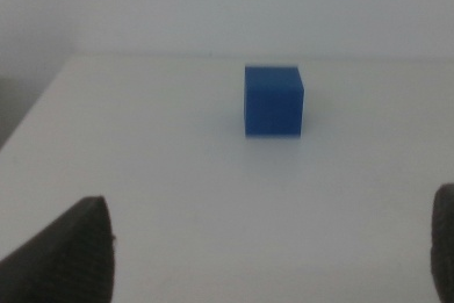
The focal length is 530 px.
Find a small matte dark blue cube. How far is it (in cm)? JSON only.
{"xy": [274, 87], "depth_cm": 46.7}
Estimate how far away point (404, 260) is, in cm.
35.5
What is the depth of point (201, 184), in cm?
42.7
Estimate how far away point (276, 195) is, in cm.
41.7
